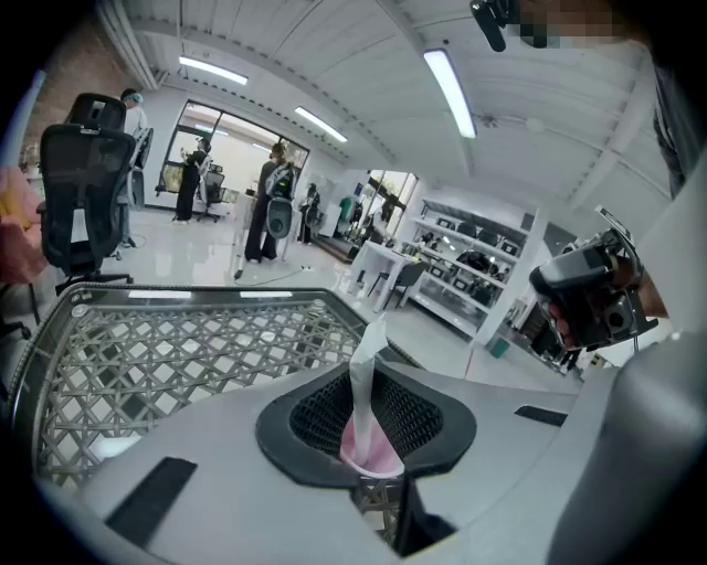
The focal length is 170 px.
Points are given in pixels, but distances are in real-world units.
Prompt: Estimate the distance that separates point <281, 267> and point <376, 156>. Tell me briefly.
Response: Point <281, 267> and point <376, 156> sit about 361 cm from each other.

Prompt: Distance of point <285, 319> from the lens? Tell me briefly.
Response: Measured from the camera, point <285, 319> is 31 cm away.

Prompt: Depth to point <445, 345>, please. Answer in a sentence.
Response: The estimated depth of point <445, 345> from the camera is 201 cm.

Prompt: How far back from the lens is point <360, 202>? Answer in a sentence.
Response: From the viewpoint of this photo, point <360, 202> is 521 cm away.

